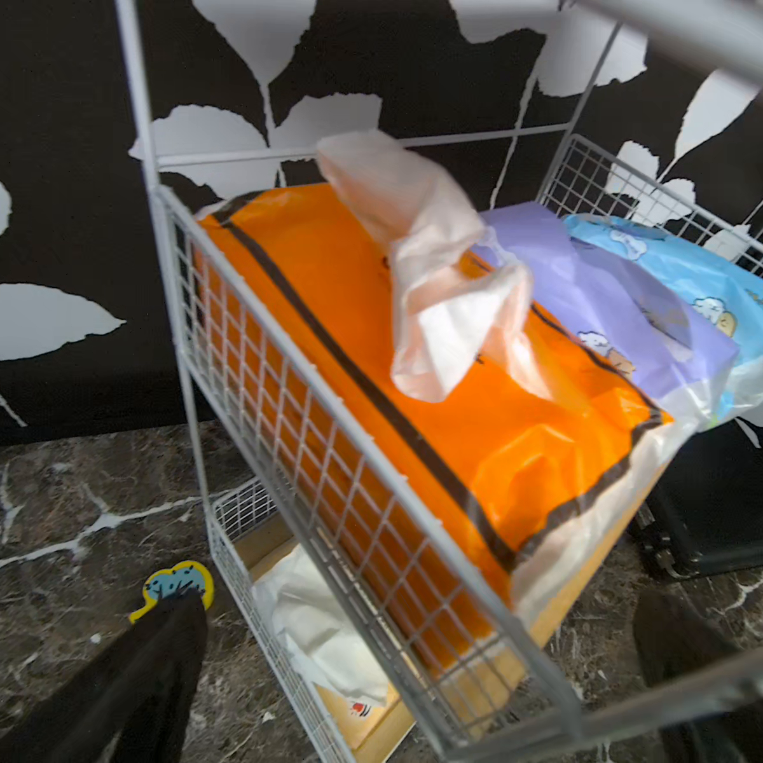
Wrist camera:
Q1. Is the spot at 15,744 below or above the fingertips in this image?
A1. below

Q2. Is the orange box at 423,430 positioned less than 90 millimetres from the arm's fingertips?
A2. yes

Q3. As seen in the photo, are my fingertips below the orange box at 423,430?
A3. yes

